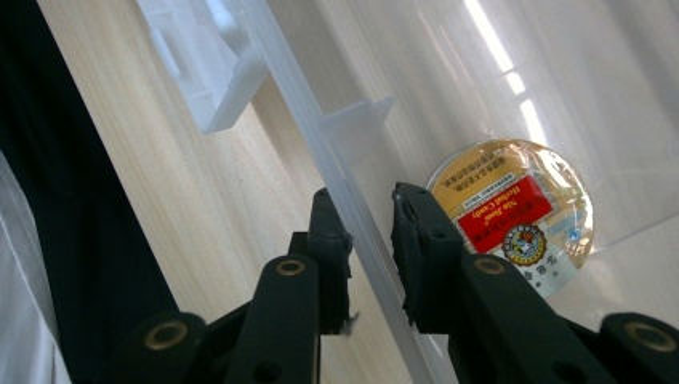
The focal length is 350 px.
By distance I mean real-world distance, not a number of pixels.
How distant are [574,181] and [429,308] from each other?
10.5 centimetres

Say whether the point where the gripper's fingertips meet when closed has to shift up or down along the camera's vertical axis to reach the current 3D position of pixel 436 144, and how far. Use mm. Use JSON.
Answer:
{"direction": "up", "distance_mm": 30}

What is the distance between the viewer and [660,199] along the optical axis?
16.6 cm

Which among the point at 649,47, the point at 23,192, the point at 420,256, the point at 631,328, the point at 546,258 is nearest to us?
the point at 631,328

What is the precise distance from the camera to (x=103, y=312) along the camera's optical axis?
0.22 metres

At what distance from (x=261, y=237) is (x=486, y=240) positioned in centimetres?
10.5

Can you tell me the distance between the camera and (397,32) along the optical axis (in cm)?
17.4

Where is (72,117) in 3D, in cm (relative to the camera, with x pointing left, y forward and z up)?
(16.2, 21.1, 4.5)

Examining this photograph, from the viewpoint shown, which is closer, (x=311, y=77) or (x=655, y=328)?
(x=655, y=328)

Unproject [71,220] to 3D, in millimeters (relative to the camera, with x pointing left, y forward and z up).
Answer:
(175, 226, -19)

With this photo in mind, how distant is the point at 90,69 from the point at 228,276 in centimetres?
13.1

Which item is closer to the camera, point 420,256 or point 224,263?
point 420,256

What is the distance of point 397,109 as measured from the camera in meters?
0.17

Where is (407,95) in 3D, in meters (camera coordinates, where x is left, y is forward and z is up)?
(-0.034, 0.173, 0.048)

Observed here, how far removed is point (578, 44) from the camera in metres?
0.17

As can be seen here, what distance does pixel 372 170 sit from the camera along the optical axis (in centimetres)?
17.4

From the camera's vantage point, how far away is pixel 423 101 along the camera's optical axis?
173mm

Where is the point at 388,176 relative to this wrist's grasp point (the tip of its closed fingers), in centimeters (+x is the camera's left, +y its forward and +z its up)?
(-1.6, 6.1, 1.4)

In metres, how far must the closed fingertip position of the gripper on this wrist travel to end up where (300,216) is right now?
0.07

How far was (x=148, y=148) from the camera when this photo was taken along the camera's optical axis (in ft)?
0.59

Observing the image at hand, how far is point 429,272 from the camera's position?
0.248ft

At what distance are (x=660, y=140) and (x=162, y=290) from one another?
0.915 ft

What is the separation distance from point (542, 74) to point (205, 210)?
18.1 centimetres

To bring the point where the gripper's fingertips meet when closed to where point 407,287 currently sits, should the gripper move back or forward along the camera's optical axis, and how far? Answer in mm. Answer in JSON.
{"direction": "back", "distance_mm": 30}

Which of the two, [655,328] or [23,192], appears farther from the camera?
[23,192]

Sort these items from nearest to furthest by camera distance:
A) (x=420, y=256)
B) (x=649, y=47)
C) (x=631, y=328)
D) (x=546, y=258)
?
1. (x=631, y=328)
2. (x=420, y=256)
3. (x=546, y=258)
4. (x=649, y=47)

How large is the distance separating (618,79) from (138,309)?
295 millimetres
